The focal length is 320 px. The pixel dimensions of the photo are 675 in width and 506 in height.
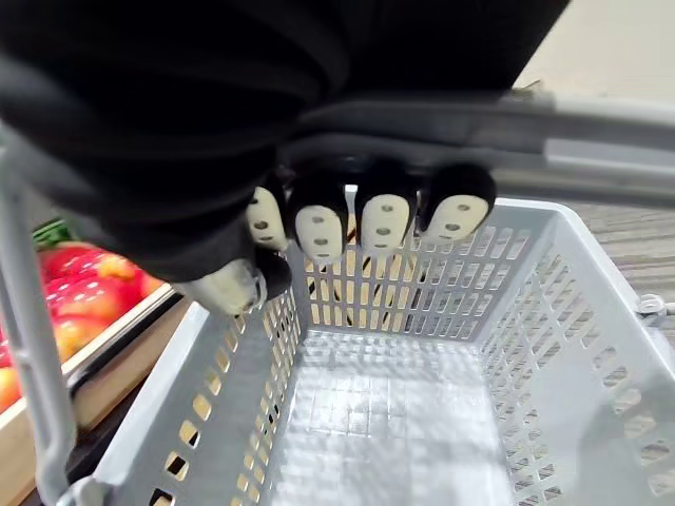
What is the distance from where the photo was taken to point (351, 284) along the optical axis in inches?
13.53

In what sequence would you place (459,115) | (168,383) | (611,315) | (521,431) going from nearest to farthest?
(459,115) → (168,383) → (611,315) → (521,431)

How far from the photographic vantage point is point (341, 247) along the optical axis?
9.8 centimetres

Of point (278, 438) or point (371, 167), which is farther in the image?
point (278, 438)

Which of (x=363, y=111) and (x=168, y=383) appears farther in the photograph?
(x=168, y=383)

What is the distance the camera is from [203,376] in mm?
163

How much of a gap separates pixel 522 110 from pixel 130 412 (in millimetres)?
162

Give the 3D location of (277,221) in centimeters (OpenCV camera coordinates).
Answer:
(-1.5, -1.2, 9.1)

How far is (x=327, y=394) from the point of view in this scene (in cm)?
33.4

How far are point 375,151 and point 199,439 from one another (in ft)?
0.52

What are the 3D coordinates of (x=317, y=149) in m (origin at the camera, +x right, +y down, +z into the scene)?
(-0.003, -0.030, 0.082)

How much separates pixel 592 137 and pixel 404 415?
0.30 metres

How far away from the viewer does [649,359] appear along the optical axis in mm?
155

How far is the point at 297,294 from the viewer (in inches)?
13.61

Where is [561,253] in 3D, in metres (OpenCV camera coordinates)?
(0.178, -0.009, 0.244)

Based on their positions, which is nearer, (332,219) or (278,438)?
(332,219)

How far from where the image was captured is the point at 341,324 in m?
0.38

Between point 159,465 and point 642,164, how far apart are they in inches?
7.29

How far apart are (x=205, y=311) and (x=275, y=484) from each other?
0.659 ft

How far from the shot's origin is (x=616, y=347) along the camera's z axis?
0.18 meters

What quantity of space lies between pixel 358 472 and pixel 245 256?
0.27 metres

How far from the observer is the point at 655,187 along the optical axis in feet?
0.27

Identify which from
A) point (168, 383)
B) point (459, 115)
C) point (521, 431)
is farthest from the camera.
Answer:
point (521, 431)
